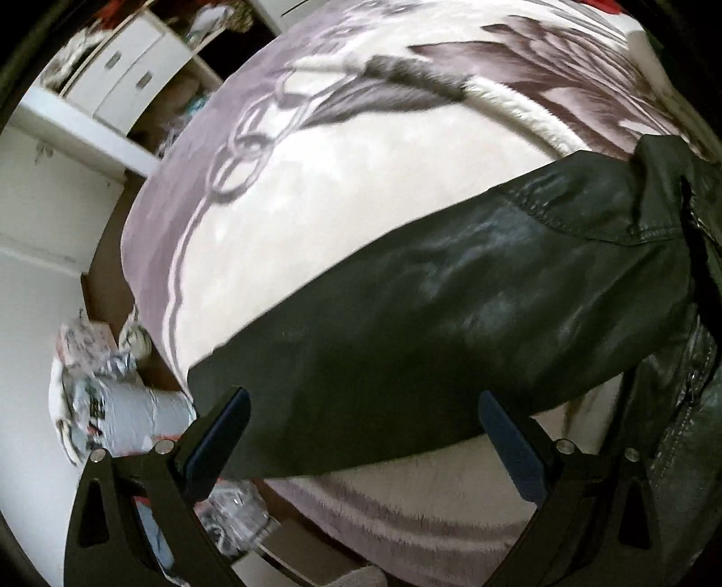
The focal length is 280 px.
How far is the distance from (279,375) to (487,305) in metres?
0.156

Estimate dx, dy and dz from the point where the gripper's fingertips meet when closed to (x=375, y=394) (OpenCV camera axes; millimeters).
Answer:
(9, 23, 43)

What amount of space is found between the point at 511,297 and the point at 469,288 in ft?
0.091

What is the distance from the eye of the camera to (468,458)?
0.515 ft

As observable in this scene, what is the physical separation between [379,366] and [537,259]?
0.129 m

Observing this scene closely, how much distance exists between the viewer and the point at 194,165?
0.325 meters

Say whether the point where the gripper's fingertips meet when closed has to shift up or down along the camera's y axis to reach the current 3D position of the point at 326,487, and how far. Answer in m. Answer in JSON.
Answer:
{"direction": "down", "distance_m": 0.108}

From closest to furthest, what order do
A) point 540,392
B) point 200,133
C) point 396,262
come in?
point 540,392, point 396,262, point 200,133

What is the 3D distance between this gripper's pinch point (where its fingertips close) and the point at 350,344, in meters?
0.057

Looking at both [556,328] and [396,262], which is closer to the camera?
[556,328]

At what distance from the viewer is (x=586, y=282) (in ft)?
0.458

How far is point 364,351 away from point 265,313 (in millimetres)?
93

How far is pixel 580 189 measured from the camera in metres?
0.151

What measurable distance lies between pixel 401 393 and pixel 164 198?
1.460 feet

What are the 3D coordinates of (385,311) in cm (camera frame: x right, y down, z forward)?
(1.5, 0.4, 18.4)

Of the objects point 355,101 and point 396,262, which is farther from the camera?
point 355,101

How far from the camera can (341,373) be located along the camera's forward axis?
7.27 inches

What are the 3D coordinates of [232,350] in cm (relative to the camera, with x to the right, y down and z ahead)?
(-11.5, 3.9, 22.3)

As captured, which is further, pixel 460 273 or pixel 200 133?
pixel 200 133

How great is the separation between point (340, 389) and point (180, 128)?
3.983 feet

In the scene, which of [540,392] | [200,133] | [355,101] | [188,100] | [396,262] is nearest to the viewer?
[540,392]

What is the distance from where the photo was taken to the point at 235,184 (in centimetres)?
27.4

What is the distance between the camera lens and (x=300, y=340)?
0.201 metres

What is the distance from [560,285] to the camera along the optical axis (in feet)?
0.483

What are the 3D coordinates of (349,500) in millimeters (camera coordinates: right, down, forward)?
(-10, 151, 176)

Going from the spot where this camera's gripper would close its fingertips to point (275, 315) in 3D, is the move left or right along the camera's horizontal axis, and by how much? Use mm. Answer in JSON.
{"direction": "left", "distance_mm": 70}

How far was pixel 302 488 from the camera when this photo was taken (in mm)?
191
